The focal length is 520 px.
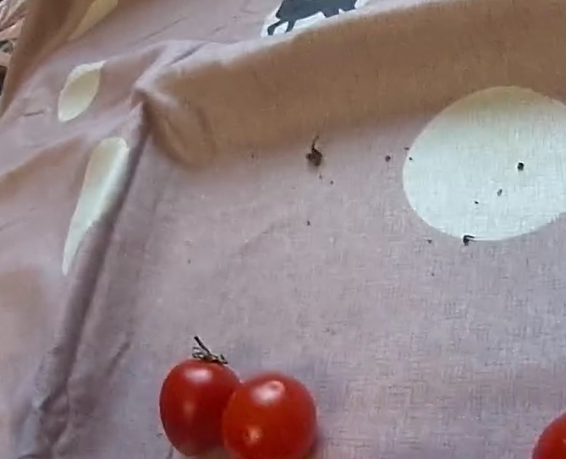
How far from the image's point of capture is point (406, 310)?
15.4cm

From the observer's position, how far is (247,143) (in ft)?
0.776

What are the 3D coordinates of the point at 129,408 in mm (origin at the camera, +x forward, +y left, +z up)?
(188, 61, -66)

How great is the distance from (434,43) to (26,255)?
0.247 metres

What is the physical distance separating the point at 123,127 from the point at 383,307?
16.1 cm

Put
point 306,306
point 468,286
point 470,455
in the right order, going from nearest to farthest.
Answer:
1. point 470,455
2. point 468,286
3. point 306,306

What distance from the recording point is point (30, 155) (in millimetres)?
366

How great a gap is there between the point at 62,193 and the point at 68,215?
0.028 meters

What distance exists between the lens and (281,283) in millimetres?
185

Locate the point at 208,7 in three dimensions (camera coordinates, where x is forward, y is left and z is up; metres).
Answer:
(0.366, 0.059, 0.170)

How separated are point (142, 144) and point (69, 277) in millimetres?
73

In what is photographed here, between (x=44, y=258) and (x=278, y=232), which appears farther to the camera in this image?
(x=44, y=258)

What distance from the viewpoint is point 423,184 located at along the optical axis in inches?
7.06

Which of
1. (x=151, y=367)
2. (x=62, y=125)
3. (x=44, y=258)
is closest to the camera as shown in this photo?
(x=151, y=367)

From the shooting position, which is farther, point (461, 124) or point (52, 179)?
point (52, 179)

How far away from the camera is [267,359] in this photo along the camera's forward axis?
169mm

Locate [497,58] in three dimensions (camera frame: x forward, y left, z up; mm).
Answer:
(185, -78, 71)

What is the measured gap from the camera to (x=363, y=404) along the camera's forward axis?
0.471ft

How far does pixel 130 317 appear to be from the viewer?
20.8 centimetres

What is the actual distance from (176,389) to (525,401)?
0.102m

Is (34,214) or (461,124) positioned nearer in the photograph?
(461,124)

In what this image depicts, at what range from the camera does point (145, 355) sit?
19.9 centimetres

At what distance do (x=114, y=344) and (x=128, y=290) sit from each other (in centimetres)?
2.4
